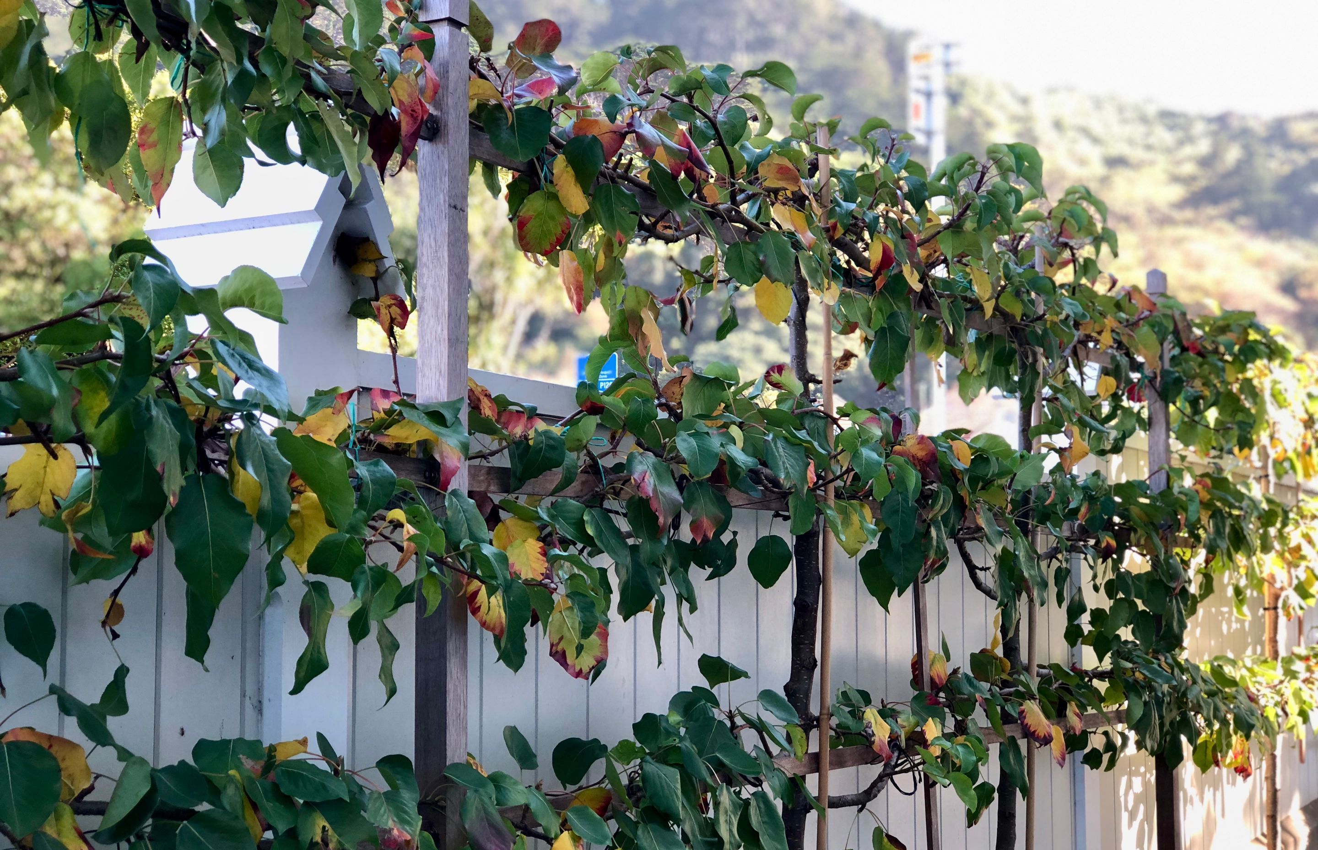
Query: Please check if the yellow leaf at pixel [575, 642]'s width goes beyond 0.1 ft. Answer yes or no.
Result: yes
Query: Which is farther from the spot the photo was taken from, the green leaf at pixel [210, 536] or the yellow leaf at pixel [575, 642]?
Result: yellow leaf
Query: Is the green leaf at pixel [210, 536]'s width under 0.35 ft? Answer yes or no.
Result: yes
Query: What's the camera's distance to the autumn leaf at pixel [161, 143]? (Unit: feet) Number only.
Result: 5
